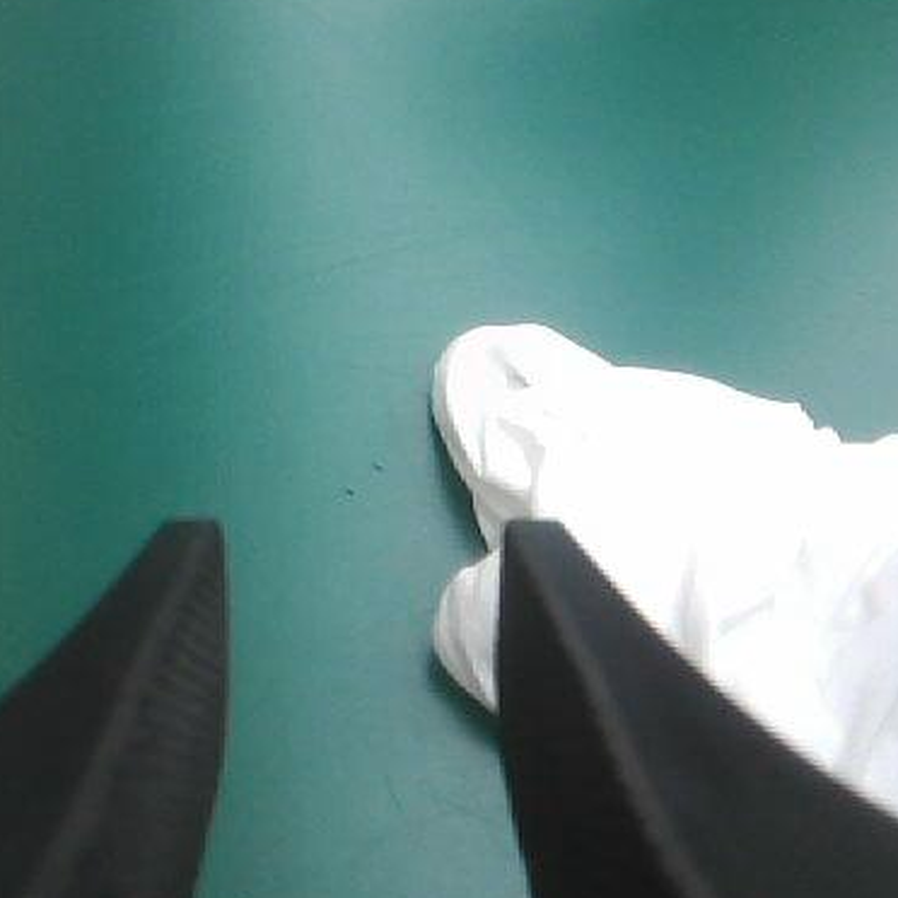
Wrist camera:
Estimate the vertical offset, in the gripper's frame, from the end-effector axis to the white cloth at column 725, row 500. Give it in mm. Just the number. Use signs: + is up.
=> -129
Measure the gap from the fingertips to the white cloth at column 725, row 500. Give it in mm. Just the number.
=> 293
